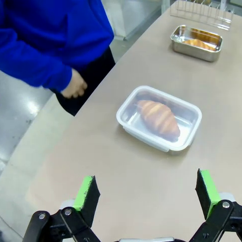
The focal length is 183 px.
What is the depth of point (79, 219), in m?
0.090
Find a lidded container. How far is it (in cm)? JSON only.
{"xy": [142, 136], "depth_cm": 43.7}
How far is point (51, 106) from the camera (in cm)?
173.4
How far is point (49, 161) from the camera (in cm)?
45.7
